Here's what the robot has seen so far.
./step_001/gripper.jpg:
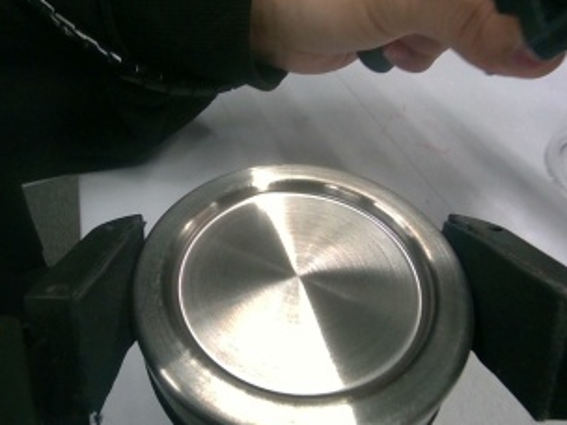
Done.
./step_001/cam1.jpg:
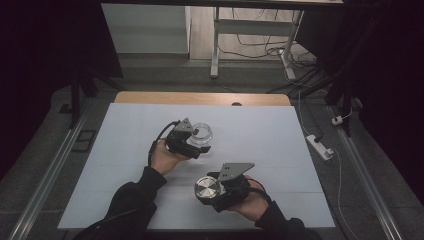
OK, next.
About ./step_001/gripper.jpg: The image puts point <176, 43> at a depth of 0.19m.
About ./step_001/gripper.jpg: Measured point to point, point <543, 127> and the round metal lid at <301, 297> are 0.27m apart.
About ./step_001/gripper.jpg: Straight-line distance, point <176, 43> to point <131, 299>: 0.15m.
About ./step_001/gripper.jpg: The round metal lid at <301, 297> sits 0.08m from the camera.
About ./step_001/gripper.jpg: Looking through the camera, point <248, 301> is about 0.08m away.
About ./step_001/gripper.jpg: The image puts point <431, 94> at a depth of 0.30m.
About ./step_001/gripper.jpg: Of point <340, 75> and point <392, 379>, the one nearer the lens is point <392, 379>.
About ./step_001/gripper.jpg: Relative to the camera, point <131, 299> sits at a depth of 0.08m.
